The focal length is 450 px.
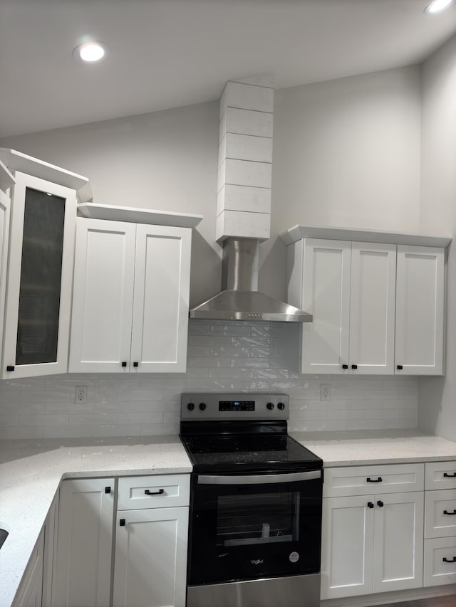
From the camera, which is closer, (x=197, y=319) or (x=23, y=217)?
(x=23, y=217)

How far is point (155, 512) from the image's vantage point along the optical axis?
231 cm

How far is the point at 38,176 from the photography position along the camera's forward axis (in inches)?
90.9

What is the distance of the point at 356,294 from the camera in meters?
2.97

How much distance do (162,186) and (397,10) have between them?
172 cm

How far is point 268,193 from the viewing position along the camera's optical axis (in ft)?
9.65

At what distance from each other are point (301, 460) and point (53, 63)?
241cm

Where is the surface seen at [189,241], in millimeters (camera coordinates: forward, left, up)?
(2703, 234, 374)

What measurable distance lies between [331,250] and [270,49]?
4.17ft

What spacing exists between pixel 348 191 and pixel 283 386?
4.94ft

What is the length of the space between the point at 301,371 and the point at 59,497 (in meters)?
1.56

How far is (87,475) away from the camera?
2.23 m

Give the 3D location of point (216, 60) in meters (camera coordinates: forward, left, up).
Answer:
(2.60, 0.07, 1.41)

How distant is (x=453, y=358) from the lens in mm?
3053

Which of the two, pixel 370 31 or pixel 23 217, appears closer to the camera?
pixel 23 217

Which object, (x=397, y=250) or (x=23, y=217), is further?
(x=397, y=250)

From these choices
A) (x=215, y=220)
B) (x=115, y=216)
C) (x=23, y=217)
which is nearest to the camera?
(x=23, y=217)

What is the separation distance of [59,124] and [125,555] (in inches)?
97.7

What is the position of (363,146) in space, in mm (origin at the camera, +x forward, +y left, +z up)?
(3363, -1013, 1176)

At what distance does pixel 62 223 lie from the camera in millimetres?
2451

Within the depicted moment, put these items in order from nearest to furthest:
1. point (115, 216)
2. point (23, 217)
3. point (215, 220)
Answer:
1. point (23, 217)
2. point (115, 216)
3. point (215, 220)

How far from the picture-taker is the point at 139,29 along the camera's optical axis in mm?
2111

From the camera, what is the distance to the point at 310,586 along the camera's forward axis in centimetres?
248
